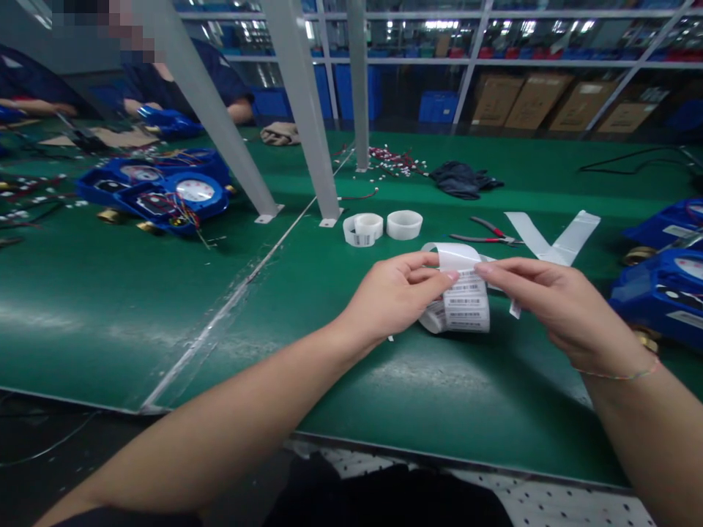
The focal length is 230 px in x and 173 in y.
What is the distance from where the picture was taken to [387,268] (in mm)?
209

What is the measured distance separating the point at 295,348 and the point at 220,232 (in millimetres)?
407

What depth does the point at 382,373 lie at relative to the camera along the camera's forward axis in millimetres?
253

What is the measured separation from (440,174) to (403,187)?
11.3cm

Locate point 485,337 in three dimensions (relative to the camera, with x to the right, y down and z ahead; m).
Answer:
(0.172, 0.125, 0.268)

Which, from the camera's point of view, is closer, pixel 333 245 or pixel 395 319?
pixel 395 319

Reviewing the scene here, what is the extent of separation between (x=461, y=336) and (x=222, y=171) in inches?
24.97

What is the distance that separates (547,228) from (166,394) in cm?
68.5

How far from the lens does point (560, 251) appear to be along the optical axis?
373mm

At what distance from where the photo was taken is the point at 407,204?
533mm

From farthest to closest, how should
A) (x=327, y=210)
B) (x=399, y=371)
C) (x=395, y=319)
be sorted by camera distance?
1. (x=327, y=210)
2. (x=399, y=371)
3. (x=395, y=319)

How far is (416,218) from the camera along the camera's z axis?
414 millimetres

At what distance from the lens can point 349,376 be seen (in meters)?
0.26

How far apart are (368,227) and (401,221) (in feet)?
0.21

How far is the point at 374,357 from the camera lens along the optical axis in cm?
27.0

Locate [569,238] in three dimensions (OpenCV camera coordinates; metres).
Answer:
(0.427, -0.064, 0.395)

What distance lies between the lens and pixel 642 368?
5.32 inches

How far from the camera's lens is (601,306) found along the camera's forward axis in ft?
0.53

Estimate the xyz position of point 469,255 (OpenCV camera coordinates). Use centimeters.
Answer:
(12.2, -1.2, 22.0)

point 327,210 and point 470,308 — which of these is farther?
point 327,210

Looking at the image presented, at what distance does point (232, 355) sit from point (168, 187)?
408 millimetres

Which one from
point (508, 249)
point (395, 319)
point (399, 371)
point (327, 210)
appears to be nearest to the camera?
point (395, 319)

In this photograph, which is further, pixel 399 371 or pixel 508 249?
pixel 508 249
